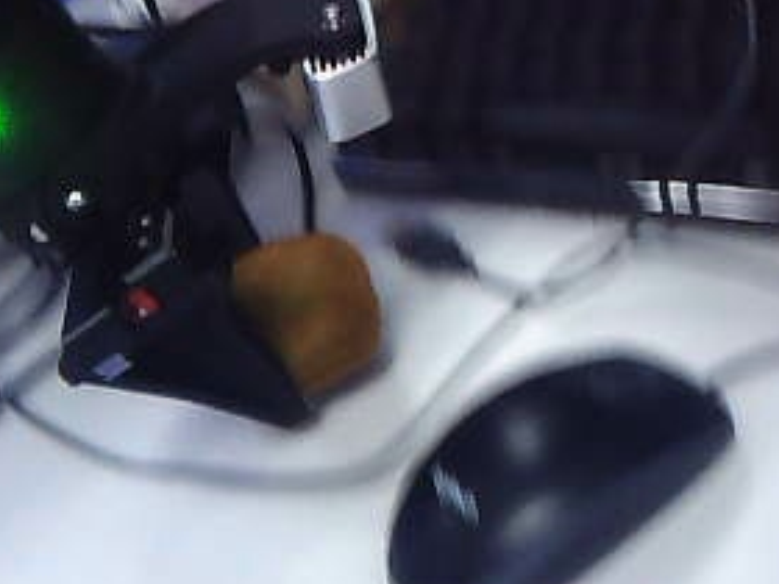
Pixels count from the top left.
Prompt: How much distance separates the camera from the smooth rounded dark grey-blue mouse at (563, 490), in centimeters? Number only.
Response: 33.9

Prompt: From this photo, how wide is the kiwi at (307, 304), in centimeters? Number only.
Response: 3.9

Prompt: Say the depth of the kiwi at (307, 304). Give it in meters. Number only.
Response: 0.411

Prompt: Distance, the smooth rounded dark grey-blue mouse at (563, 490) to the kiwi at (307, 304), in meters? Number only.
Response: 0.119

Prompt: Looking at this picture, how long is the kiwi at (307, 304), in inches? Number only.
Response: 2.2

